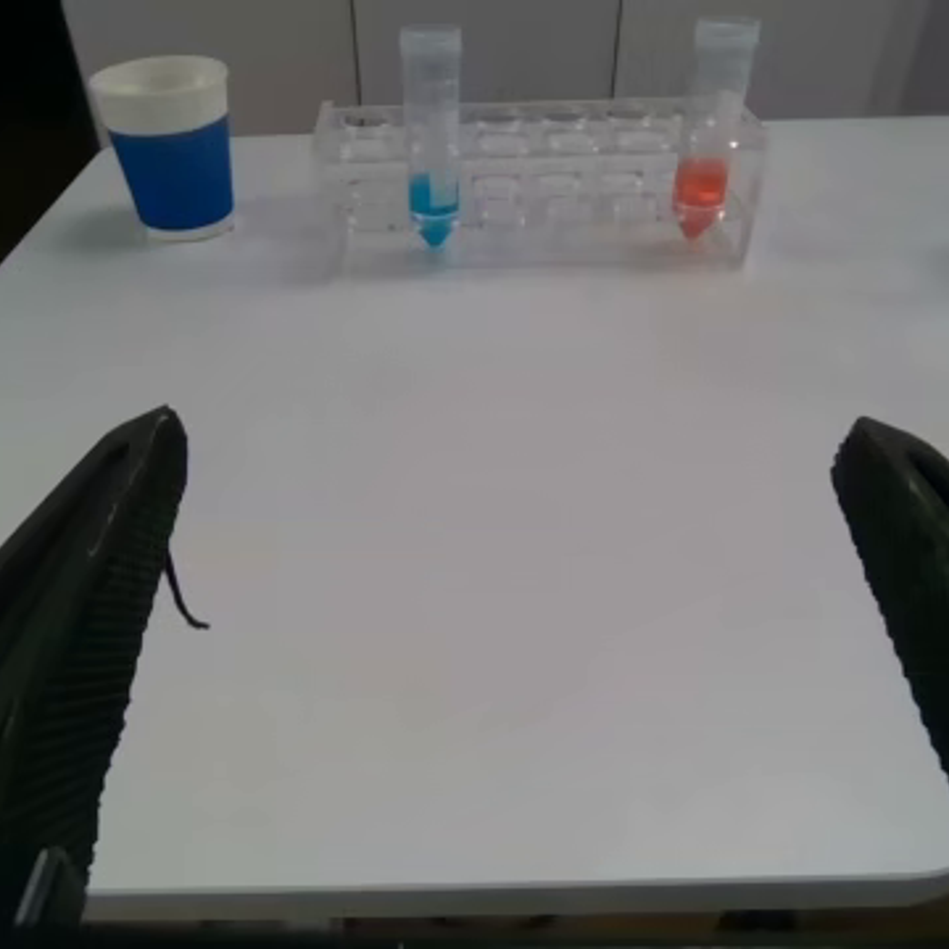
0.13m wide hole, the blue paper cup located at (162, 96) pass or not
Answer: Yes
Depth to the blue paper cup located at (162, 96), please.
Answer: 460mm
